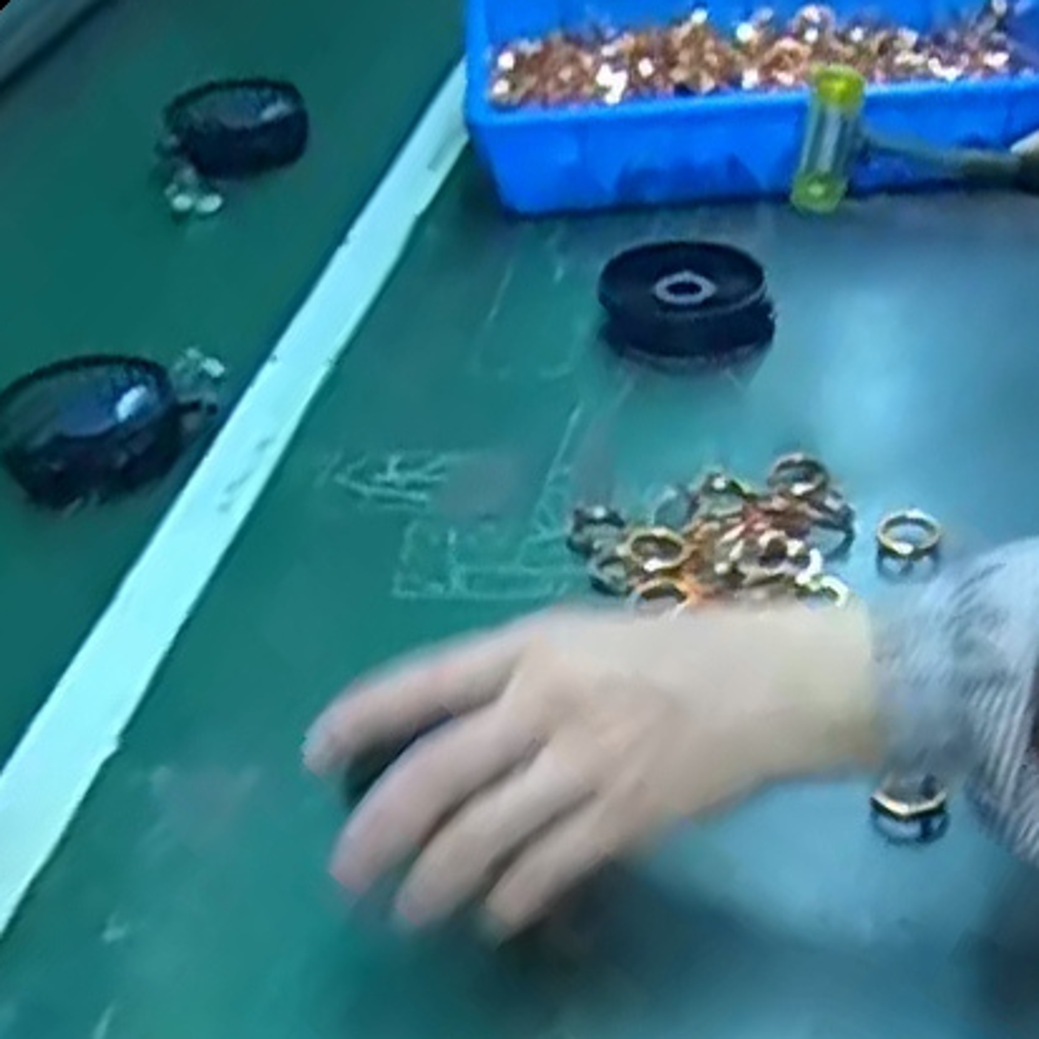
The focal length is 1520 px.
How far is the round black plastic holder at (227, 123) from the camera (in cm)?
99.6
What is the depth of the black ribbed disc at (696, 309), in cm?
76.0
